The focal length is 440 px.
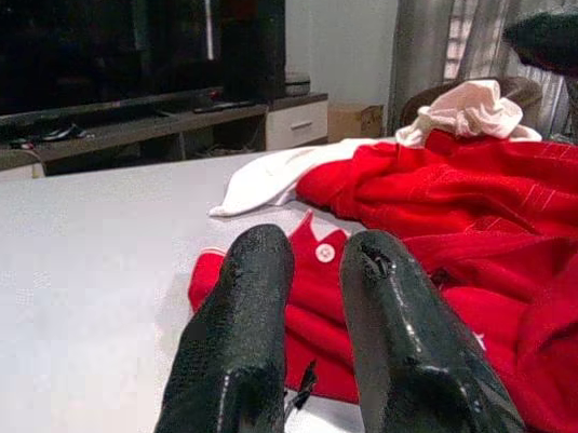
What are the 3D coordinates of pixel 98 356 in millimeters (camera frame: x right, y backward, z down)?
(-121, -275, 90)

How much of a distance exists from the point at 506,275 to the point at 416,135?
0.36 m

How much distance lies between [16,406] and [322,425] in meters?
0.17

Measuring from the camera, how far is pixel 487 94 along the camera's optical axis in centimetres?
49.1

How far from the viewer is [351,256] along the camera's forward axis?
0.09 metres

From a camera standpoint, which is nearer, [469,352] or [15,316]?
[469,352]

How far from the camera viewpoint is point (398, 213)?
0.42 meters

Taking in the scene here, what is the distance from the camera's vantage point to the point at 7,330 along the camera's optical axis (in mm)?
302

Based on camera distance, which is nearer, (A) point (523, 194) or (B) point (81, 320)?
(B) point (81, 320)

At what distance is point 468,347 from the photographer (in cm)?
6.6

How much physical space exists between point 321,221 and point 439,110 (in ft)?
0.71

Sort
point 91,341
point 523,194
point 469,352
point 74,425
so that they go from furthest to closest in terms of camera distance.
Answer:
point 523,194 > point 91,341 > point 74,425 > point 469,352

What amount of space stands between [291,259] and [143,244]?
0.36 metres

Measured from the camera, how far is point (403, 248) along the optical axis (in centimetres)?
8.9

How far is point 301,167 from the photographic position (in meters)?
0.54

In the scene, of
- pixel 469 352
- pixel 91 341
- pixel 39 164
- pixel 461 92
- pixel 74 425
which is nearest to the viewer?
pixel 469 352

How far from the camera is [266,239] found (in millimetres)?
95

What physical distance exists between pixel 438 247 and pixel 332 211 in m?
0.20

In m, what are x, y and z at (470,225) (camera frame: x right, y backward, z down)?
(0.157, -0.384, 0.008)

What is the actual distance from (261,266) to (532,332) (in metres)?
0.19

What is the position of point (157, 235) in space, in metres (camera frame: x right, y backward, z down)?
(-0.137, -0.449, 0.020)

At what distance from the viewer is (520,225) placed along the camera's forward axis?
0.38 meters

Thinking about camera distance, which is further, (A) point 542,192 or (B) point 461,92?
(B) point 461,92
